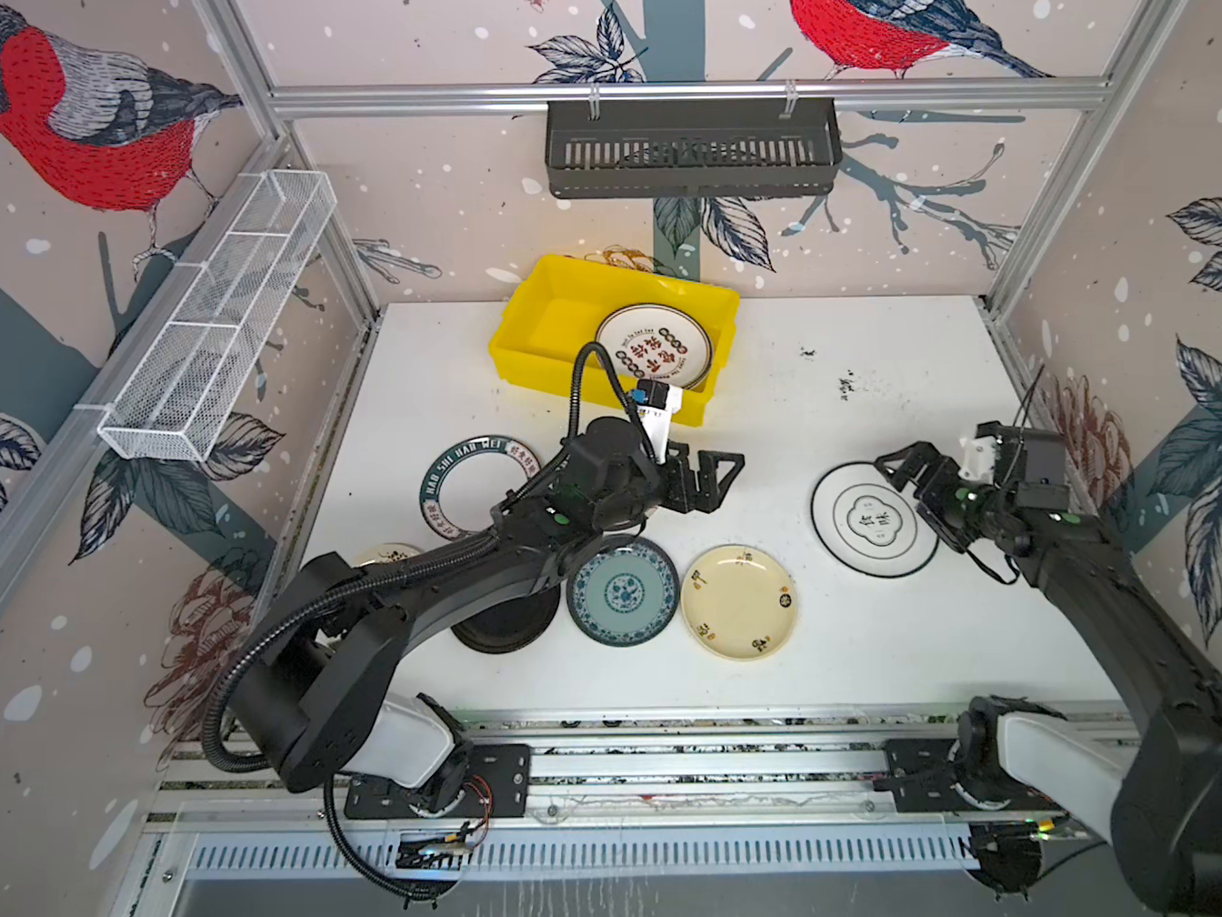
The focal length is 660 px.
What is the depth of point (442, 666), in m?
0.84
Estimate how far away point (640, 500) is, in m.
0.72
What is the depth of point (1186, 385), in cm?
82.7
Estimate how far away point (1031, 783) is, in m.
0.59
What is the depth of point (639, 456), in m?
0.66
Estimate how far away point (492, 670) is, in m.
0.83
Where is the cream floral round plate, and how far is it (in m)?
(740, 599), 0.875 m
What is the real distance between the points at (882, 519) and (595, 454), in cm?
52.3
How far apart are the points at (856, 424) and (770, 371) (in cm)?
16.5
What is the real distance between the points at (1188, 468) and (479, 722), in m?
0.93
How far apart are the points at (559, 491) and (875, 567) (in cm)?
47.6
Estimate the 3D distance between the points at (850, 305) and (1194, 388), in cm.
54.7
